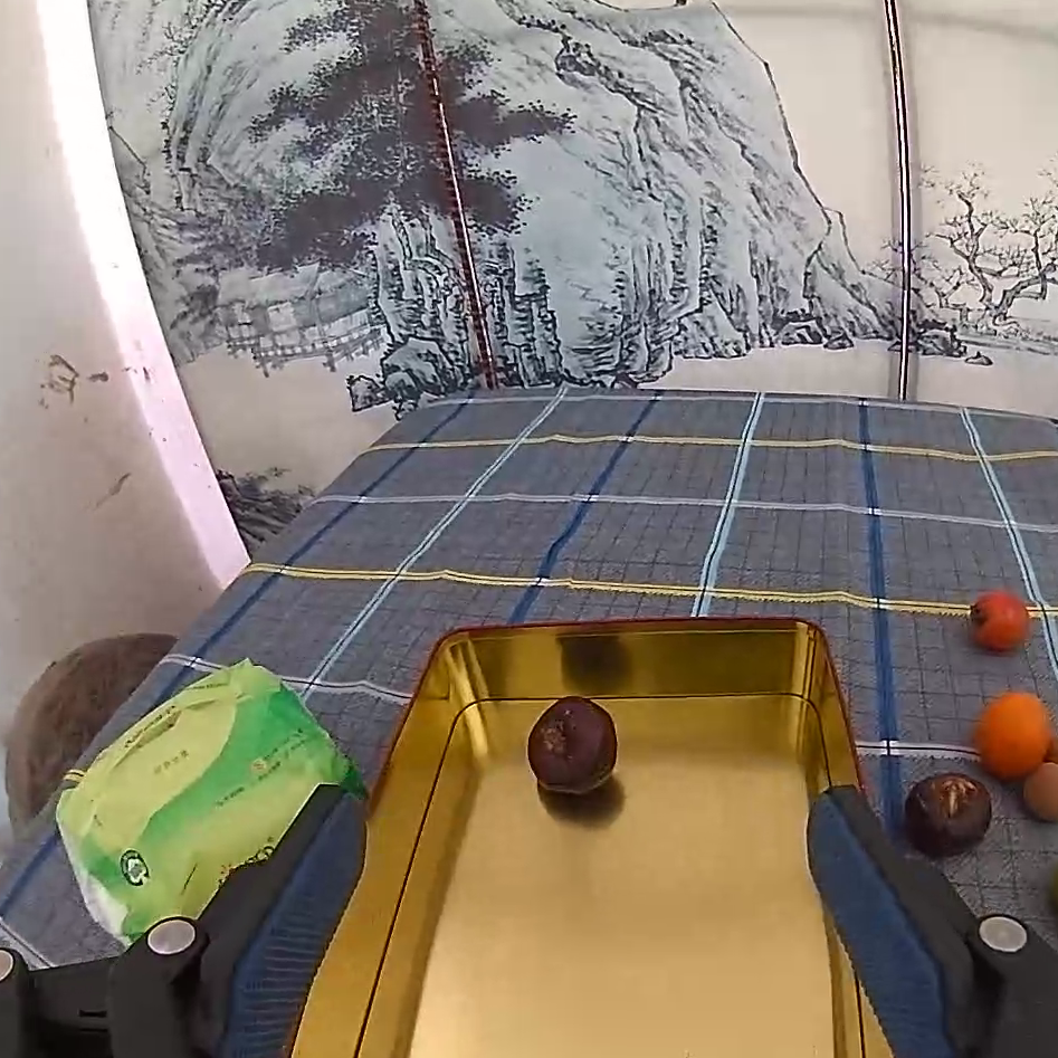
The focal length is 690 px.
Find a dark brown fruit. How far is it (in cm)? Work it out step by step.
Location: (575, 732)
Endpoints: (572, 697), (572, 794)
Span in pixels = 794 − 697 = 97 px
Actual span ≈ 4.1 cm
Depth = focal length × actual span ÷ span in pixels = 690 × 4.1 ÷ 97 = 29.2 cm
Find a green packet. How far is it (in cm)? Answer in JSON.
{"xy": [197, 792], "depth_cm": 24.0}
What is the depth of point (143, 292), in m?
0.764
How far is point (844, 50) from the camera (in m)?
0.495
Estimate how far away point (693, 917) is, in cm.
24.0
